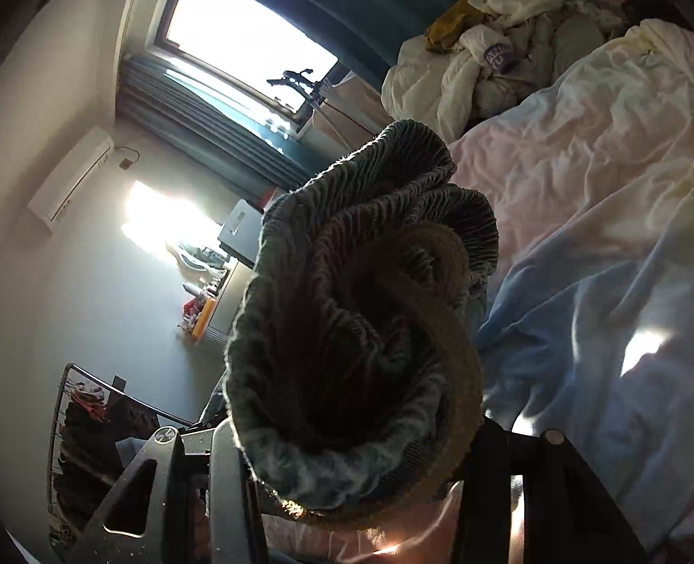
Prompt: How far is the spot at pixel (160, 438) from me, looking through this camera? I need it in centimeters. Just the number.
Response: 6.4

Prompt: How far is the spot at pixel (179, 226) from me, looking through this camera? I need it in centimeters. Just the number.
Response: 147.1

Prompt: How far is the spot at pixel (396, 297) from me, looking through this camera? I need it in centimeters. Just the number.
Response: 7.7

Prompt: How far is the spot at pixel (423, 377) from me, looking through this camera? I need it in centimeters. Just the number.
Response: 6.8

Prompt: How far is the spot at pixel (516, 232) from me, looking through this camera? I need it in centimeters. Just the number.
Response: 20.6

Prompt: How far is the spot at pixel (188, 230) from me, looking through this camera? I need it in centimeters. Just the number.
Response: 149.9

